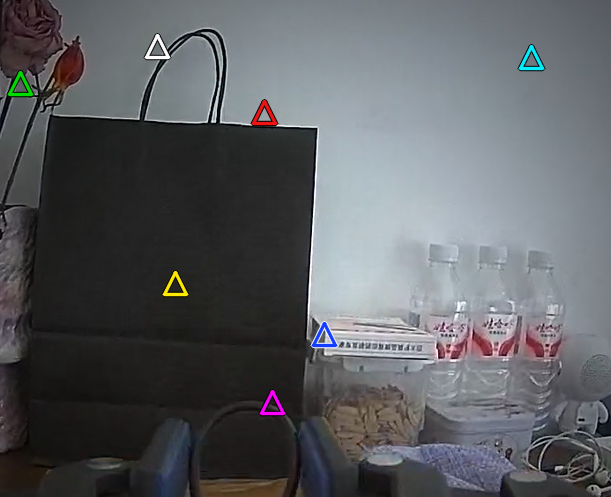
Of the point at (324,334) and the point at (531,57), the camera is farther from the point at (531,57).
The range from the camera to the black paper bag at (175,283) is 23 inches.
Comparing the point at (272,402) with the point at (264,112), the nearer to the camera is the point at (272,402).
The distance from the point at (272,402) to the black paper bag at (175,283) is 6 inches.
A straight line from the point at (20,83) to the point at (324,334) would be 16 inches long.
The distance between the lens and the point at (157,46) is 27 inches.
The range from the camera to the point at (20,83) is 25 inches.
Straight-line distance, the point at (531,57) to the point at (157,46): 17 inches.
